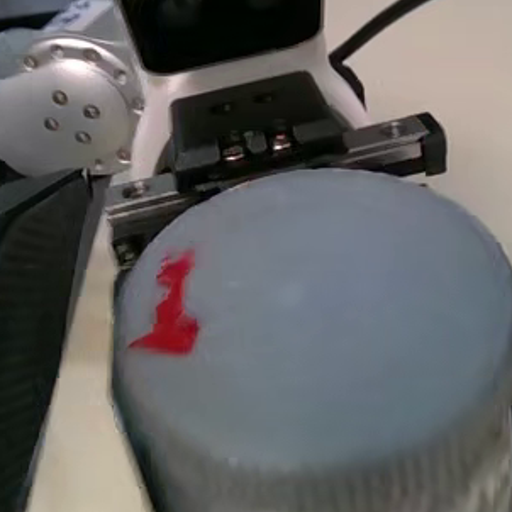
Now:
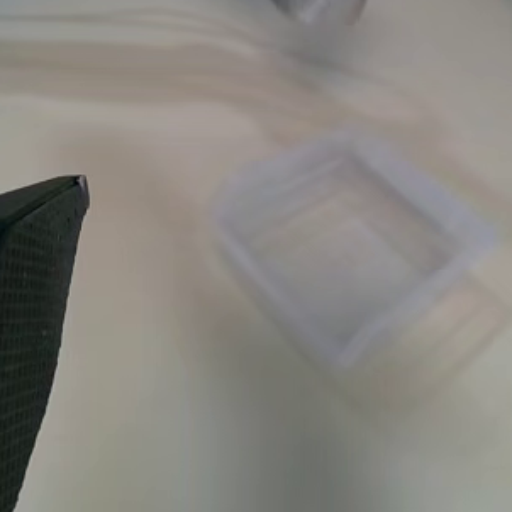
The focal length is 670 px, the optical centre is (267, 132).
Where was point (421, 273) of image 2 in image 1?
out of view
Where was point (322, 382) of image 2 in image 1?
out of view
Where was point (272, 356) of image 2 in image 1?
out of view
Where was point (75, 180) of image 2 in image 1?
on the gripper
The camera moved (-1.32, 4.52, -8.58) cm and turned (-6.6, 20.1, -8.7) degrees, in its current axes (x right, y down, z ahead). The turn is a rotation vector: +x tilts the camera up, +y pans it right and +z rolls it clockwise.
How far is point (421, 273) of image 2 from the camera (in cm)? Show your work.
Match in image 1: out of view, so can't triangulate
Estimated depth ≈ 33.2 cm
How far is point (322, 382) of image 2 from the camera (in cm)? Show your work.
Match in image 1: out of view, so can't triangulate
Estimated depth ≈ 27.4 cm
